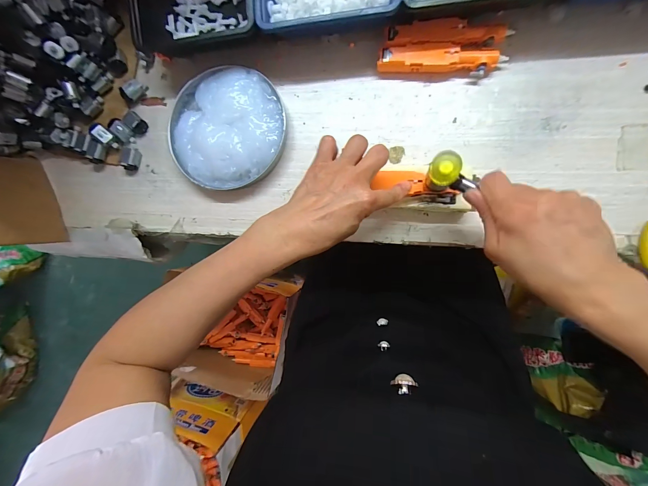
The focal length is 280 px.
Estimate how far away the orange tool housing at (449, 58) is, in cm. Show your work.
Edges: (378, 58), (505, 60)
True span ≈ 13.7 cm
Span in pixels = √((505 - 378)² + (60 - 58)²) = 127 px
Depth = focal length × true span / span in pixels = 280 × 13.7 / 127 = 30.2 cm
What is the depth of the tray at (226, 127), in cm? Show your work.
Edges: (226, 65), (226, 190)
True span ≈ 14.9 cm
Span in pixels = 190 - 65 = 125 px
Depth = focal length × true span / span in pixels = 280 × 14.9 / 125 = 33.4 cm
